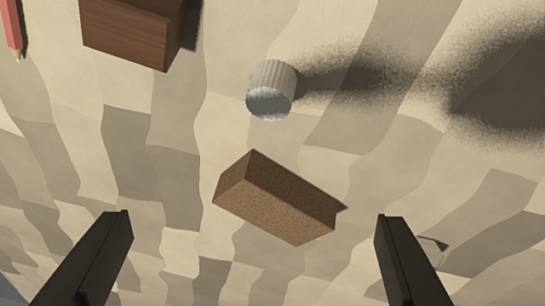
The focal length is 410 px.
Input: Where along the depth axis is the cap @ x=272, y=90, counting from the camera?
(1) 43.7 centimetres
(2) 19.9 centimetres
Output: 2
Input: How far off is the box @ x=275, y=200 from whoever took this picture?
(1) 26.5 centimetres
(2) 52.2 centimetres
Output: 1
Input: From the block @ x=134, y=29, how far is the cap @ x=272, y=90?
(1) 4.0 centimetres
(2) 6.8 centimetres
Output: 2
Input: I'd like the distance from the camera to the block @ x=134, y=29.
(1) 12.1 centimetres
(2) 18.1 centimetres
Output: 2
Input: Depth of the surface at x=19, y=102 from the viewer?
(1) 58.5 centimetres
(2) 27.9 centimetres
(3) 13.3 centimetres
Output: 2
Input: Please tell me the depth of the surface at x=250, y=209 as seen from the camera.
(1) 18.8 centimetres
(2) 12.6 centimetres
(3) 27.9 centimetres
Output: 3
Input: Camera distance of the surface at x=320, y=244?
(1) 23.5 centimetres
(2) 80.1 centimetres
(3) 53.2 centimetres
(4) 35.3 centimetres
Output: 4
